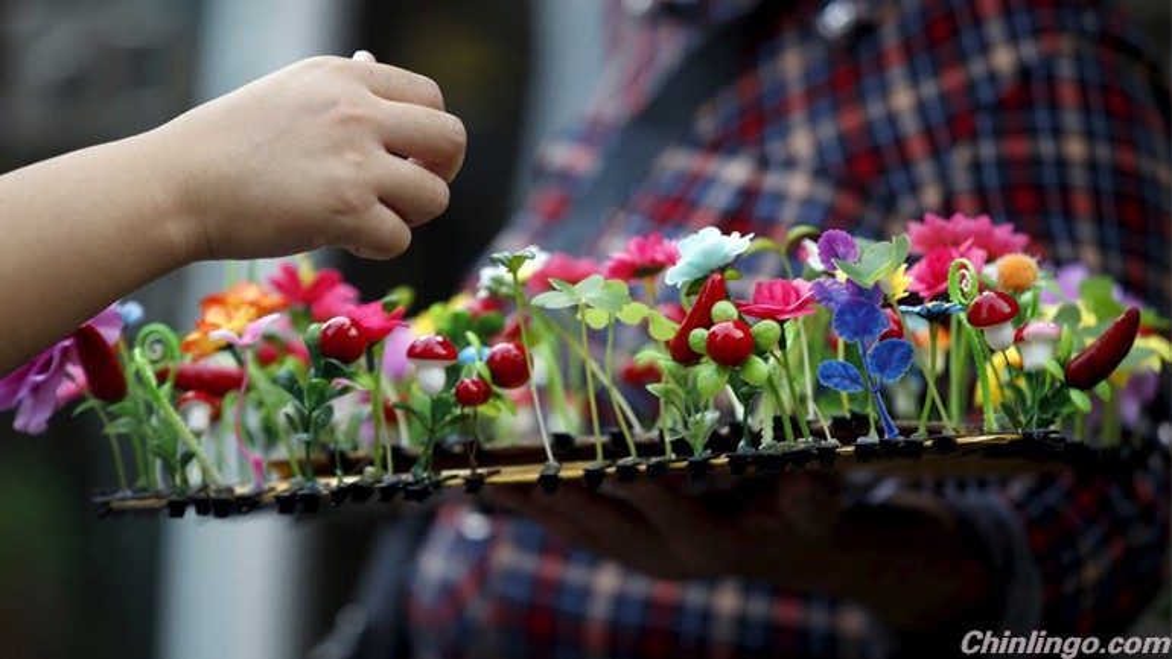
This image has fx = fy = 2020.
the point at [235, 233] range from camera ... 646 millimetres
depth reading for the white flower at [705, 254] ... 660 millimetres
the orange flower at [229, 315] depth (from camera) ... 744 millimetres
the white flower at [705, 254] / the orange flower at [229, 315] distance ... 191 millimetres
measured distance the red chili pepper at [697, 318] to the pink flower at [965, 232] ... 123 millimetres
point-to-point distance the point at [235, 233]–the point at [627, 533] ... 213 millimetres
